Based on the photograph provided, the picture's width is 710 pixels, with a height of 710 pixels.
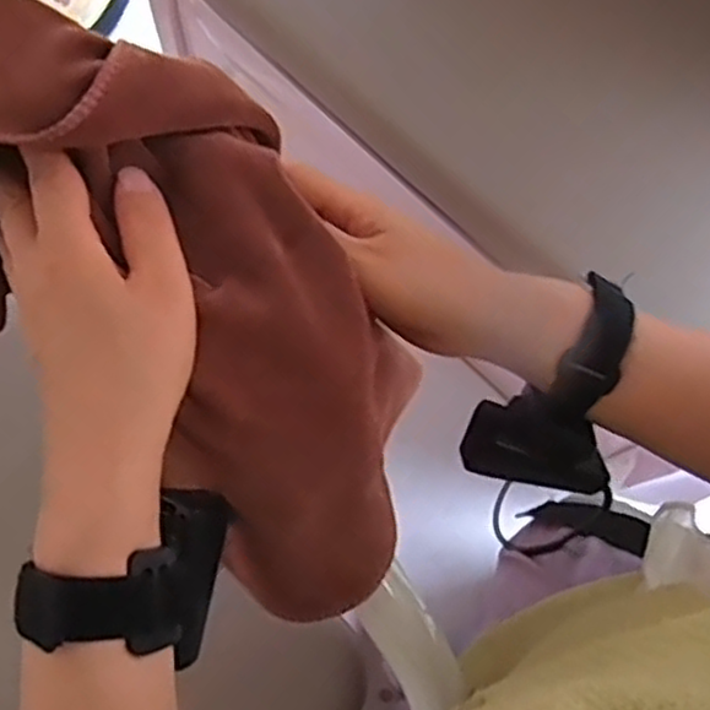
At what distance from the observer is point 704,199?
3.182ft

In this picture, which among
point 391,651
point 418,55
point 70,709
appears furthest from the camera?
point 418,55

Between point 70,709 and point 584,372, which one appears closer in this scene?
point 70,709

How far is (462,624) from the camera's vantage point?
42.18 inches

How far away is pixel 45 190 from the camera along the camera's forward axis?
31.6 cm

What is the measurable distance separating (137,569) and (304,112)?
29.45 inches

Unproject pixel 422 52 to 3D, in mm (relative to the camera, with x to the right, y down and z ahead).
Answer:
(83, -375, 1031)

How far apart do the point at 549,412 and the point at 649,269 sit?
0.721 metres

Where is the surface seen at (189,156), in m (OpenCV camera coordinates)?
(-0.067, -0.080, 0.337)

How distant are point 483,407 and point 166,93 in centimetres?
20.8

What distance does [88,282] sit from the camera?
0.987 ft

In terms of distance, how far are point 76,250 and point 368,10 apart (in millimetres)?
828

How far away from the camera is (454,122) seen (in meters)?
1.059

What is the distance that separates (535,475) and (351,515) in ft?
0.324

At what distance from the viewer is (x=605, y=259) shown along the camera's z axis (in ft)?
3.432

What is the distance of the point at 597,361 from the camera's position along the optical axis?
15.02 inches

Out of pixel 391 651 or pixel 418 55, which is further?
pixel 418 55

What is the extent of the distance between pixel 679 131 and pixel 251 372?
2.572ft

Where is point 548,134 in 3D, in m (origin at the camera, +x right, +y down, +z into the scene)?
(0.235, -0.268, 1.012)

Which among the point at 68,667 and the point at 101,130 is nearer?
the point at 68,667

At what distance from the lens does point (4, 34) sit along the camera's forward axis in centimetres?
31.5

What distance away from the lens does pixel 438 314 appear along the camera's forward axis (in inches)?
14.94

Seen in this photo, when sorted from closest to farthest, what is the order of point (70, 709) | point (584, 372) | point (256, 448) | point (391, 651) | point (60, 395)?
point (70, 709) → point (60, 395) → point (256, 448) → point (584, 372) → point (391, 651)
